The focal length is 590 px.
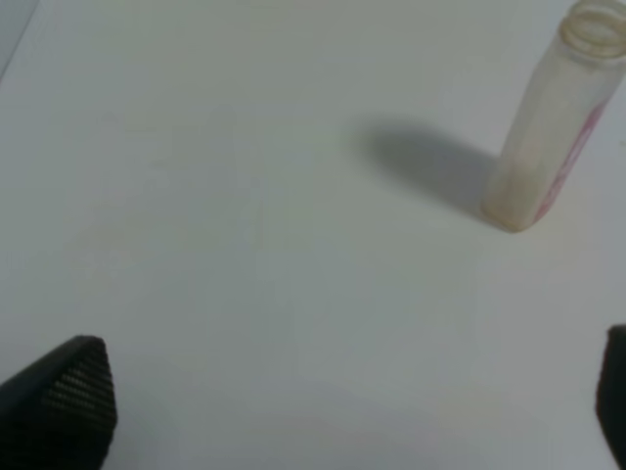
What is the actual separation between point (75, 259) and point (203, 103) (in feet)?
0.576

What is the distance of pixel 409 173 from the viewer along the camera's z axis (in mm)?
462

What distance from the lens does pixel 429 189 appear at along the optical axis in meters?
0.452

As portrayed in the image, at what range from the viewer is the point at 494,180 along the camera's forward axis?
42.0 cm

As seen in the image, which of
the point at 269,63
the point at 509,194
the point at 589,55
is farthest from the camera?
the point at 269,63

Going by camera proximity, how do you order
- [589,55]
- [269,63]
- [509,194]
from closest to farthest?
[589,55], [509,194], [269,63]

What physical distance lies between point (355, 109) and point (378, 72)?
5.2cm

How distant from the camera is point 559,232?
0.430 meters

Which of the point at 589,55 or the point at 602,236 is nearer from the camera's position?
the point at 589,55

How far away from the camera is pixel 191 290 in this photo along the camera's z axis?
0.394m

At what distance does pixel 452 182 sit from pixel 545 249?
3.29 inches

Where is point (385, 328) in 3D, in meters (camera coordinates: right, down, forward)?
(0.047, 0.061, 0.378)

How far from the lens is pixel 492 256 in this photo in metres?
0.416

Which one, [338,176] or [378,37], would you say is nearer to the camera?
[338,176]

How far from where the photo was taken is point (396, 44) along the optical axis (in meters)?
0.558

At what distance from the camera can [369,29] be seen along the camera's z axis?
571 mm

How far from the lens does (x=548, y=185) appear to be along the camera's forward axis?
1.292 ft

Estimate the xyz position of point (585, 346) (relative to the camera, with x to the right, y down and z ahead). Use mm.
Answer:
(170, 71, 373)

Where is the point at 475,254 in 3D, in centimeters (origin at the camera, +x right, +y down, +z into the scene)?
(11.4, 1.6, 41.6)

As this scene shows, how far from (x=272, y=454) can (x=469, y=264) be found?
18.3 cm

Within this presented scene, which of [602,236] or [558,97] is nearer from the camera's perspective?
[558,97]

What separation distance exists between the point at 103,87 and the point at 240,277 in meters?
0.233

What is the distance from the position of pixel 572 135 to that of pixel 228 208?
9.25 inches
